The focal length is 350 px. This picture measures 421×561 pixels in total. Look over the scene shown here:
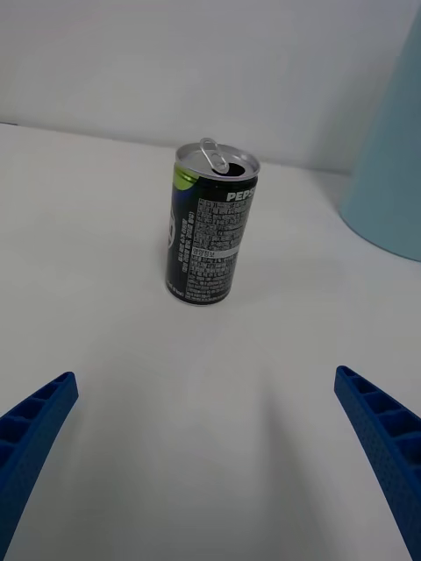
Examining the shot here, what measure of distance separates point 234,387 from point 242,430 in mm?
27

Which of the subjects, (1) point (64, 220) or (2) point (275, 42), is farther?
(2) point (275, 42)

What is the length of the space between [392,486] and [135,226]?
28.5cm

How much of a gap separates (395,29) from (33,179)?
0.441 meters

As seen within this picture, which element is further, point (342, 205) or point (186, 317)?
point (342, 205)

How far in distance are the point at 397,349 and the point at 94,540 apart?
22.6 centimetres

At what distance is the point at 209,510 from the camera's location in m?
0.153

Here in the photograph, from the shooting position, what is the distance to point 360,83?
1.406 feet

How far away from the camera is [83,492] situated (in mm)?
152

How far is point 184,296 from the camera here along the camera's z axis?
0.255 meters

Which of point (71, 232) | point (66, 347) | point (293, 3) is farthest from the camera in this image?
point (293, 3)

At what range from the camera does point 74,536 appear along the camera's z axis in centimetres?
13.9

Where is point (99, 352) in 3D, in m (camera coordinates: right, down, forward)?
(-0.067, 0.043, 0.212)

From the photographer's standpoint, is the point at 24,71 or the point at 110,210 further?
the point at 24,71

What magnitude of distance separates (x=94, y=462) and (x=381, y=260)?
0.315 m

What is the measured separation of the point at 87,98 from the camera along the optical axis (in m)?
0.450

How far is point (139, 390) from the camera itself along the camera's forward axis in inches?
7.69

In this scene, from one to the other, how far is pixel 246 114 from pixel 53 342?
388 mm

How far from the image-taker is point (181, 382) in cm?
20.4

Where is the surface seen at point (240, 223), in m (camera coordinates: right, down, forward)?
(0.020, -0.037, 0.219)

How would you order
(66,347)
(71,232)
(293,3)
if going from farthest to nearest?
(293,3), (71,232), (66,347)

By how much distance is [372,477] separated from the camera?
0.175 m

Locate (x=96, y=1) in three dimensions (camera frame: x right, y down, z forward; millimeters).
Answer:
(-127, -317, 385)
